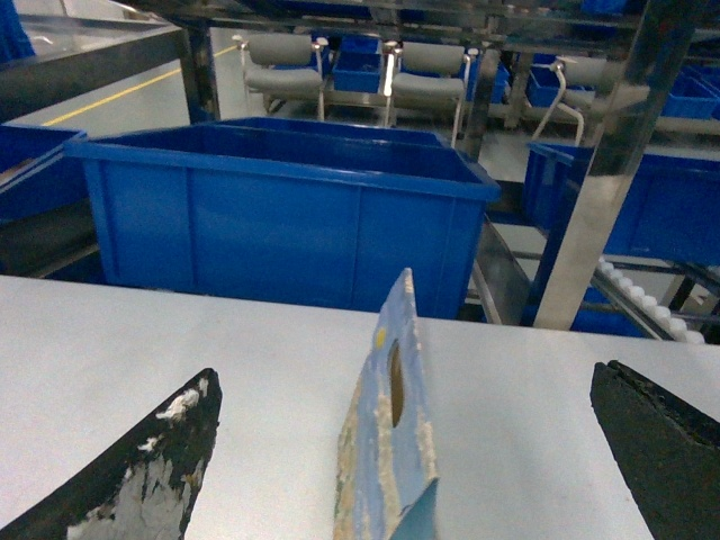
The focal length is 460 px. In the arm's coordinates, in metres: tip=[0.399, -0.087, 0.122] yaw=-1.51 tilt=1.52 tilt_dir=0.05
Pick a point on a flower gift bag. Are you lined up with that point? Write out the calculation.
Flower gift bag: pixel (388, 451)
Going straight down, the gripper lands: below the image
Gap right in the image ≈ 0.006 m
Gap up in the image ≈ 0.048 m
Image right, in the arm's axes = (cos(yaw), sin(yaw)) = (cos(-1.51), sin(-1.51)) = (0.061, -0.998)
Image up, in the arm's axes = (-sin(yaw), cos(yaw)) = (0.998, 0.061)
Move = gap right × image right + gap up × image up = 0.006 × (0.061, -0.998) + 0.048 × (0.998, 0.061) = (0.048, -0.003) m
Target = tip + move = (0.399, -0.087) + (0.048, -0.003) = (0.447, -0.090) m
Length of the move = √(0.048² + (-0.003)²) = 0.048 m
Lined up (within 0.02 m)? 0.048 ≥ 0.02, so no
